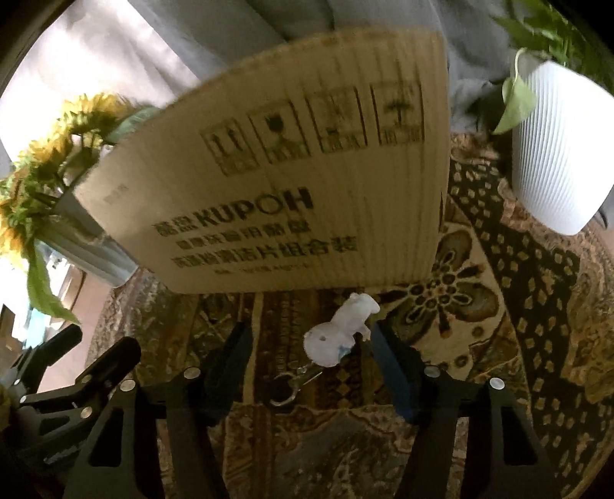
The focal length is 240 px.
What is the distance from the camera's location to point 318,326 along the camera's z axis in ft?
0.451

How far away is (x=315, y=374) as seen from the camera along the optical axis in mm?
138

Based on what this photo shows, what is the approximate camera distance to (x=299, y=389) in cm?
13.5

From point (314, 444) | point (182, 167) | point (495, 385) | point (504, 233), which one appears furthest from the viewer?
point (504, 233)

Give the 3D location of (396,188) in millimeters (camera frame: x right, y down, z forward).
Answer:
(35, -31, 90)

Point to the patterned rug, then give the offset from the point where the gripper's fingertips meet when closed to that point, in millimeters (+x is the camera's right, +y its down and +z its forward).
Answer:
[499, 307], offset (129, -7, -6)

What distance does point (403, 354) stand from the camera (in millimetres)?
82

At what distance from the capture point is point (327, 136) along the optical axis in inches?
2.93

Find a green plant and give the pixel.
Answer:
(519, 102)

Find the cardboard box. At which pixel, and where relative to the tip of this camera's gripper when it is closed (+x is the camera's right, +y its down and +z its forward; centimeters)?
[291, 184], offset (-0.9, -6.9, -3.5)

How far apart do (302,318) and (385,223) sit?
9.2 cm

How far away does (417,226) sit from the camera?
4.21 inches

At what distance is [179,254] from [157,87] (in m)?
0.255

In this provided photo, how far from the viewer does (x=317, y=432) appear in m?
0.115

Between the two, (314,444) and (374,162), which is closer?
(374,162)

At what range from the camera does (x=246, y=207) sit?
0.107 m

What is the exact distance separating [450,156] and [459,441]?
27.0cm

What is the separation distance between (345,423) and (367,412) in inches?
0.57

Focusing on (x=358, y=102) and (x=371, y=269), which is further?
(x=371, y=269)

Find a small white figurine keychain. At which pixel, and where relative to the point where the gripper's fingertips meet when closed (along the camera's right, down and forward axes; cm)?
[340,327], offset (1.6, 0.1, 0.4)

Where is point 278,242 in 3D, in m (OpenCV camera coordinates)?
(-0.017, -0.012, 0.128)
